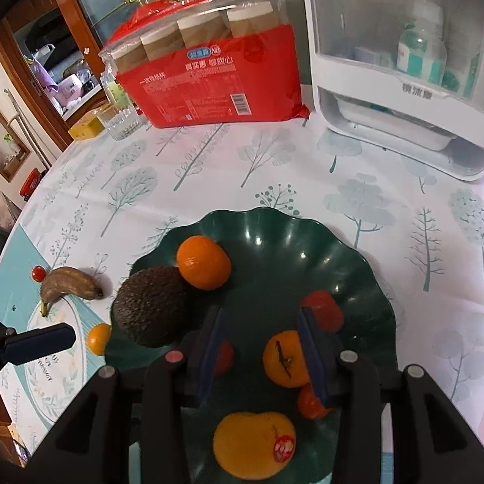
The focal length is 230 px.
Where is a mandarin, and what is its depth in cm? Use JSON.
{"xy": [204, 262], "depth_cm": 16.7}
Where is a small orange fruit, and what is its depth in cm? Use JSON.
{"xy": [98, 338], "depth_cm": 17.0}
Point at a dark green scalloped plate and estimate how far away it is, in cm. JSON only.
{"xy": [290, 234], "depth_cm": 19.1}
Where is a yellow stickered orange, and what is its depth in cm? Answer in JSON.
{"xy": [254, 444], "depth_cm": 9.9}
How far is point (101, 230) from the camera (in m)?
0.272
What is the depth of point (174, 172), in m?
0.291
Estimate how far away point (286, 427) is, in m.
0.113
